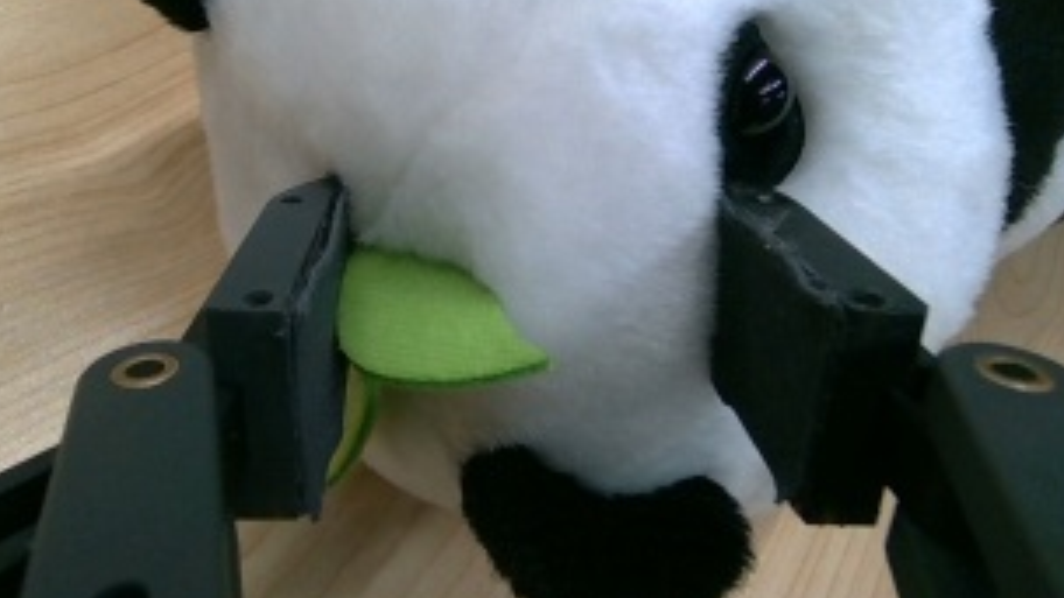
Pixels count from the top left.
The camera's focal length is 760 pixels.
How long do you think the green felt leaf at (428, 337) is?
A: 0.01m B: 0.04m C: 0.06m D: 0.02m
D
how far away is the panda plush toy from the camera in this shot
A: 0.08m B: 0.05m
A
